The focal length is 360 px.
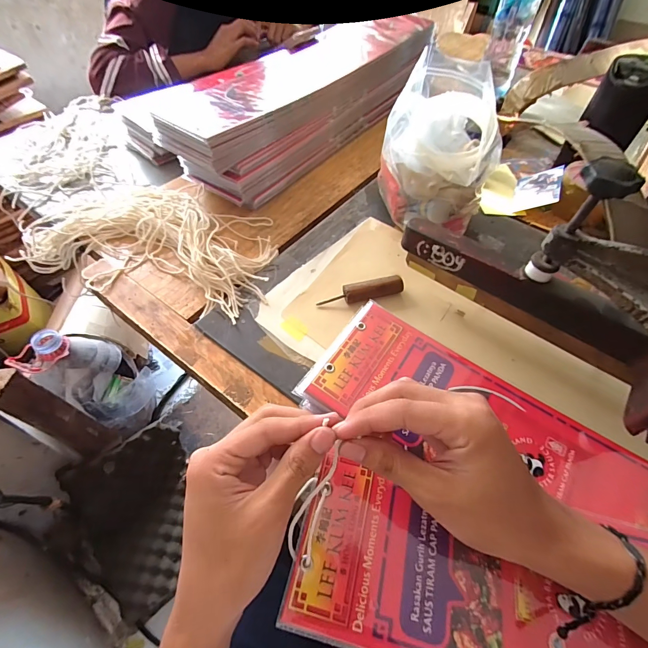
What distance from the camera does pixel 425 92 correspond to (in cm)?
45.3

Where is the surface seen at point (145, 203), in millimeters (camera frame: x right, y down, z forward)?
(-228, -153, 460)

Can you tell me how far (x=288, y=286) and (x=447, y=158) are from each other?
218 mm

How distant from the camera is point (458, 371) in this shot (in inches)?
11.93

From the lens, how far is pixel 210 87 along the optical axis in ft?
2.090

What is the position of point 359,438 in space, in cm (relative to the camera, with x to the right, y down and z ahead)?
(2.0, 6.7, 21.1)

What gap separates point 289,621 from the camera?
0.679 ft

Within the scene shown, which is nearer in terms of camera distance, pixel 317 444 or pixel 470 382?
pixel 317 444

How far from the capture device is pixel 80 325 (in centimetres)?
99.1

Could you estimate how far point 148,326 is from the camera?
37.6 centimetres

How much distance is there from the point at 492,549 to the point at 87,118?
88.9cm

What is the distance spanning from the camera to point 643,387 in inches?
11.00

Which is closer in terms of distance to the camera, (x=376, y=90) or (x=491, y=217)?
(x=491, y=217)

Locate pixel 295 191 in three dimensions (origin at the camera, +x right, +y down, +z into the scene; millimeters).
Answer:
(-42, -196, 531)

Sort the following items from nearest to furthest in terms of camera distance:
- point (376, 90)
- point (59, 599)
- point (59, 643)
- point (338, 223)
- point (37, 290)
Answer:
point (338, 223) → point (376, 90) → point (59, 643) → point (59, 599) → point (37, 290)

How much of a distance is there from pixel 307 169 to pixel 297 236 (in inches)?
6.06

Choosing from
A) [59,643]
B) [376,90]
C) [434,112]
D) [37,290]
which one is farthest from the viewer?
[37,290]

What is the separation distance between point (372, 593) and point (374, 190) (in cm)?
47.6

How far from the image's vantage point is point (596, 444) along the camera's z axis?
27.7 centimetres

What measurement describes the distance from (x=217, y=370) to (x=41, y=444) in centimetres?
78.2

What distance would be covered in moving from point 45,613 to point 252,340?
35.09 inches

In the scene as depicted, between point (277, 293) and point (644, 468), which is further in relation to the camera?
point (277, 293)

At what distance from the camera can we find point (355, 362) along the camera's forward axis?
30.2cm
